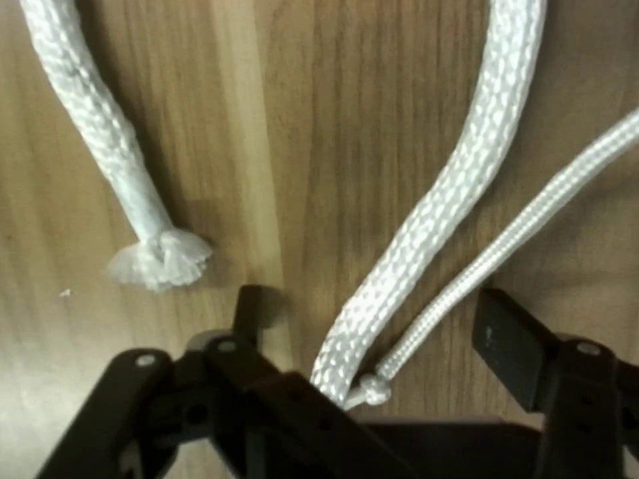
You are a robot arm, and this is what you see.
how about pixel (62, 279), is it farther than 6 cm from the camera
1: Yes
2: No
1
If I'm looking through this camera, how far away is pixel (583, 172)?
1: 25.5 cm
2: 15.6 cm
2
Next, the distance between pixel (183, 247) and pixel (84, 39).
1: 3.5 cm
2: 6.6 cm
2
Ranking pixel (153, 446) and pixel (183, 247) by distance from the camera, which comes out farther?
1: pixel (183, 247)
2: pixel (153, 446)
1
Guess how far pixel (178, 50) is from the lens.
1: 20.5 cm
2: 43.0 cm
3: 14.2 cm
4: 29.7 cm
3
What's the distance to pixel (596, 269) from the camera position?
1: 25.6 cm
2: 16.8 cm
2
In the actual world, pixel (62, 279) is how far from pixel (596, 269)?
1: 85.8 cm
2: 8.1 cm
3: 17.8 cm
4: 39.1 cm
3
